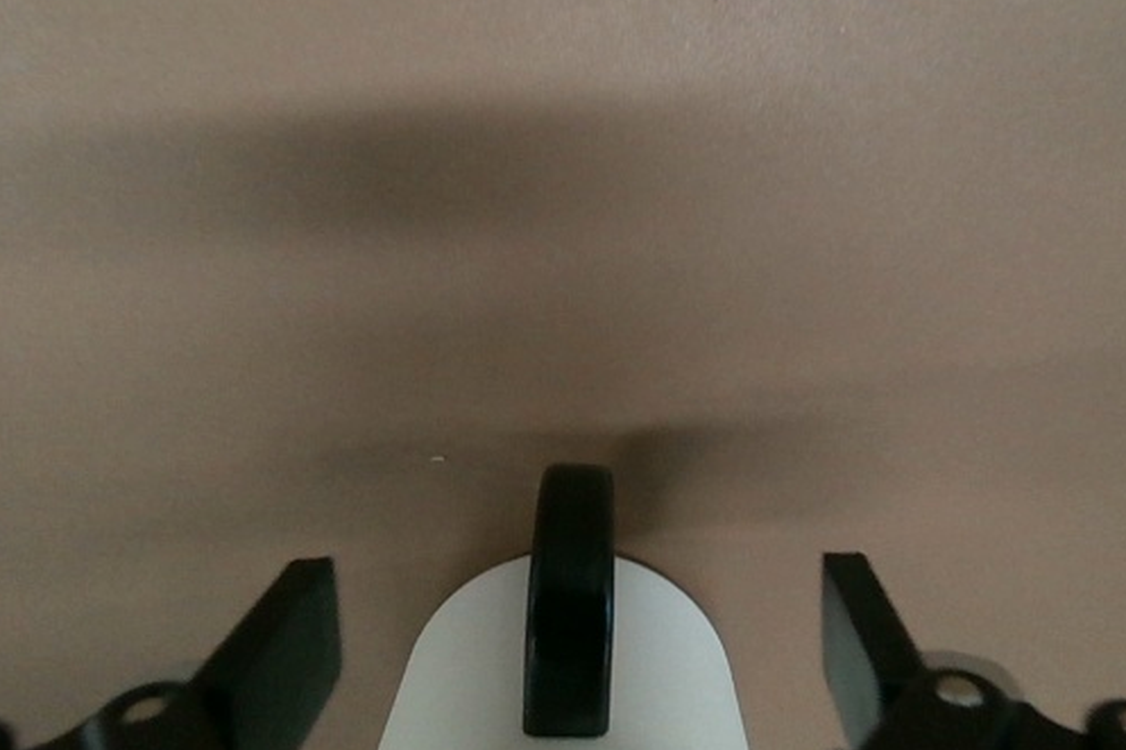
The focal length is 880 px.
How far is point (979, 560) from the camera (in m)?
0.232
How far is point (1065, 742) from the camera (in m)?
0.103
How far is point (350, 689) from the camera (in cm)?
23.5
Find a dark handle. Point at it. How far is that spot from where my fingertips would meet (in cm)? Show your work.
Where the fingertips would meet: pixel (580, 576), depth: about 16.4 cm
Dark handle: pixel (572, 594), depth: about 16.5 cm
Forward = object depth - fingertip depth = 16.5 - 16.4 = 0.1 cm
Right of the fingertips: about -0.2 cm
Down from the fingertips: about 0.4 cm
Distance = sqrt(forward^2 + right^2 + down^2) = sqrt(0.1^2 + (-0.2)^2 + 0.4^2) = 0.5 cm
